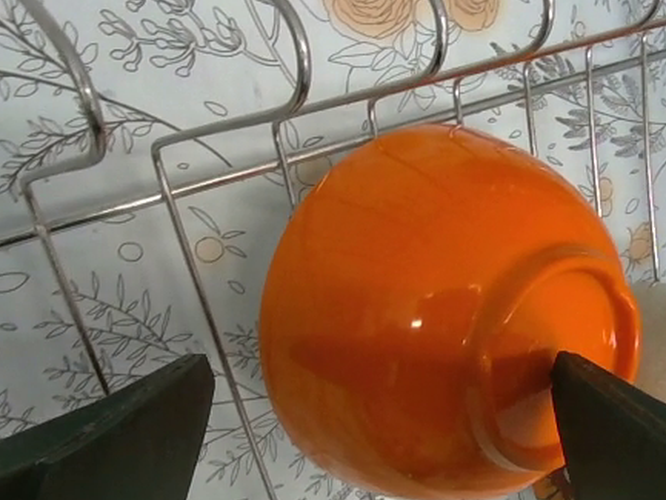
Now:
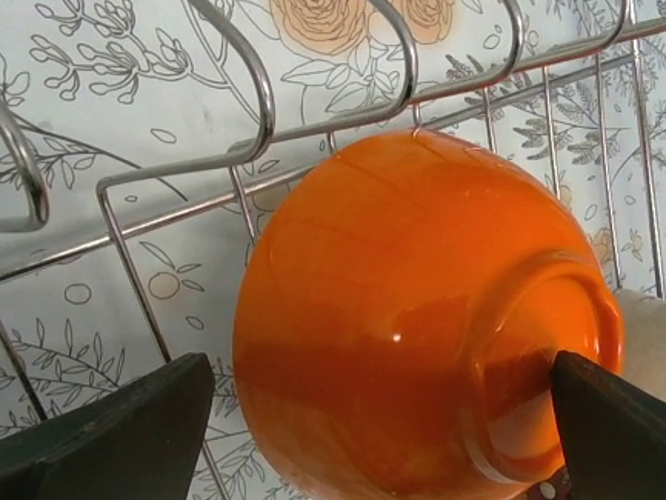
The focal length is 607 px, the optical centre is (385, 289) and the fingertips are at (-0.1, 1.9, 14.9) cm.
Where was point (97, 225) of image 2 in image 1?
[151, 187]
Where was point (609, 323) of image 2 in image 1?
[626, 318]
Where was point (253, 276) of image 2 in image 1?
[284, 252]
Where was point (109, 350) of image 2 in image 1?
[157, 306]
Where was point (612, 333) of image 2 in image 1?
[629, 327]
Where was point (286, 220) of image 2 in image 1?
[323, 200]
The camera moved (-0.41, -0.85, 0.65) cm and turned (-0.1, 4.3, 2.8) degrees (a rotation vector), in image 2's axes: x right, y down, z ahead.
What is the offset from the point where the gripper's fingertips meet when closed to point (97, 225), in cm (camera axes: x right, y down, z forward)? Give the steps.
In image 1: (151, 187)
Lens distortion: small
Corrected for the turn = (151, 187) rotated by (0.1, -4.3, -2.8) degrees = (92, 196)
Shift in y = 196 - 225 = -29 px
Pixels from centre = 196 - 289 = -93 px
Depth = (focal length * move down - pixels from centre * move ahead) / shift = (607 * (-0.85) - (-93) * 0.65) / (-29) = (-515.95 - (-60.45)) / (-29) = -455.5 / (-29) = 15.7 cm
Right of the camera = (x - centre x) * depth / focal length = (97 - 385) * 15.7 / 607 = -7.4 cm
Down from the camera = (y - centre y) * depth / focal length = (225 - 289) * 15.7 / 607 = -1.7 cm
From the fingertips = (right, down, depth) - fingertips = (-7.4, -1.7, 15.7) - (-0.1, 1.9, 14.9) = (-7.3, -3.6, 0.8) cm
Between the fingers? no
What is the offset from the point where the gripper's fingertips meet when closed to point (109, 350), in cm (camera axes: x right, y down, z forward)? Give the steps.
In image 1: (157, 306)
Lens distortion: small
Corrected for the turn = (157, 306) rotated by (0.1, -4.3, -2.8) degrees = (105, 318)
Shift in y = 318 - 350 = -32 px
Pixels from centre = 318 - 289 = 29 px
Depth = (focal length * move down - pixels from centre * move ahead) / shift = (607 * (-0.85) - 29 * 0.65) / (-32) = (-515.95 - 18.85) / (-32) = -534.8 / (-32) = 16.7 cm
Right of the camera = (x - centre x) * depth / focal length = (109 - 385) * 16.7 / 607 = -7.6 cm
Down from the camera = (y - centre y) * depth / focal length = (350 - 289) * 16.7 / 607 = 1.7 cm
From the fingertips = (right, down, depth) - fingertips = (-7.6, 1.7, 16.7) - (-0.1, 1.9, 14.9) = (-7.5, -0.2, 1.8) cm
Between the fingers? no
